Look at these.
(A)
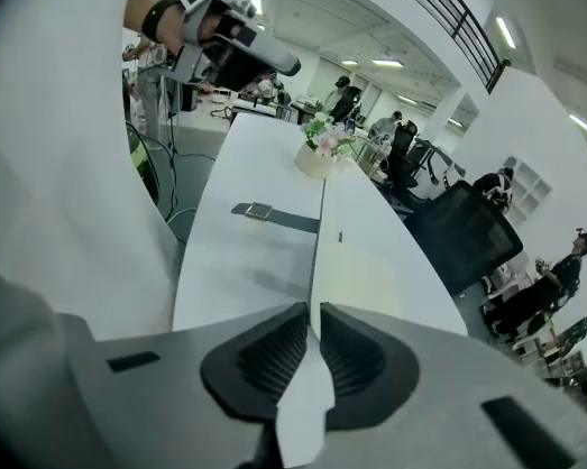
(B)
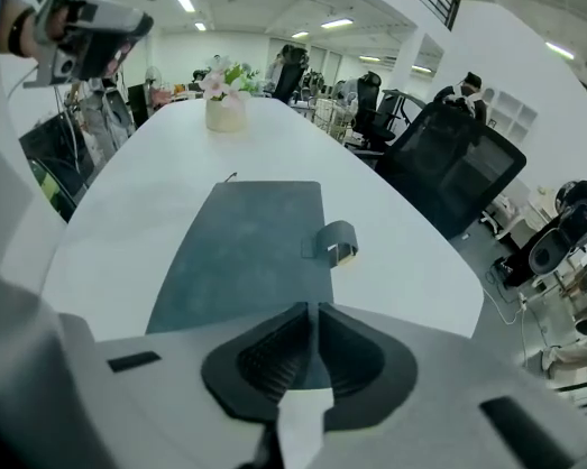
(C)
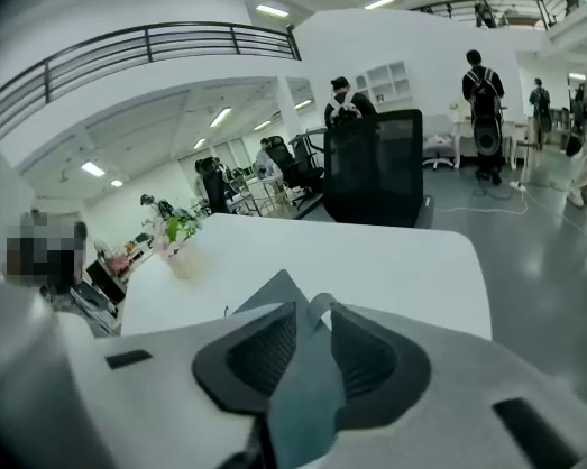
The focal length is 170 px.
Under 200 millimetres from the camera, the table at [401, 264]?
nope

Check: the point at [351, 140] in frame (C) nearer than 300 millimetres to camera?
nope

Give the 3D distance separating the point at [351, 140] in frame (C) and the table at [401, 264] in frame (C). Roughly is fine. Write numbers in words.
six hundred fifty-one millimetres

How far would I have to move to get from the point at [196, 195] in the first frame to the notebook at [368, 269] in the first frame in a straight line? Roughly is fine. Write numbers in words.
one thousand five hundred sixty-eight millimetres

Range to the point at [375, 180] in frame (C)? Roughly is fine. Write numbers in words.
six hundred twenty-eight millimetres

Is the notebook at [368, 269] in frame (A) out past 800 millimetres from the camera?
nope

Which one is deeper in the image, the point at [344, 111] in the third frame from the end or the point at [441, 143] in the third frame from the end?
the point at [441, 143] in the third frame from the end

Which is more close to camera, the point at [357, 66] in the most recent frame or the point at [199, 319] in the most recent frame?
the point at [199, 319] in the most recent frame

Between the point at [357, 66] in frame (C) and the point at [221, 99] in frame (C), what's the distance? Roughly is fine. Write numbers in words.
three thousand nine millimetres

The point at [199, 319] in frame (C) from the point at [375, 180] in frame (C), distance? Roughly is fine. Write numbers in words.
seven hundred thirty-eight millimetres

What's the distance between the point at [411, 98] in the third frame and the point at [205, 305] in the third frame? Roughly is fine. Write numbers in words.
three thousand five hundred one millimetres

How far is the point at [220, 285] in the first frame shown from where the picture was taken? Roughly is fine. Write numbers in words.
two hundred thirty-six millimetres

